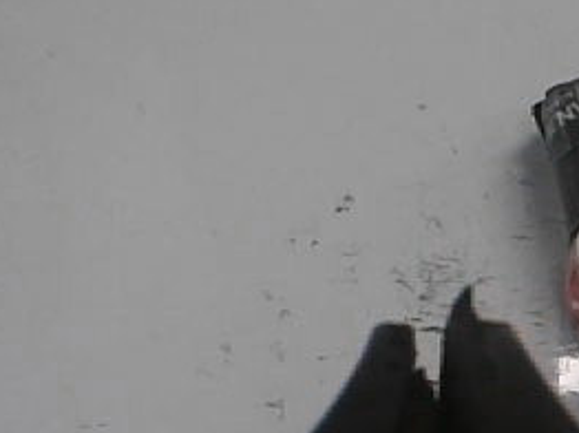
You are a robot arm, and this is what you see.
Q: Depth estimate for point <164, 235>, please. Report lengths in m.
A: roughly 0.359 m
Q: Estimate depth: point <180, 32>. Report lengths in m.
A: roughly 0.373 m
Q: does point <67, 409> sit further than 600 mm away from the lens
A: no
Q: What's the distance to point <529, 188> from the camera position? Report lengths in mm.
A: roughly 342 mm
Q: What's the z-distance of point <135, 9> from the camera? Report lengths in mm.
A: roughly 377 mm
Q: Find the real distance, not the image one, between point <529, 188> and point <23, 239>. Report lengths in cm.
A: roughly 16.4 cm
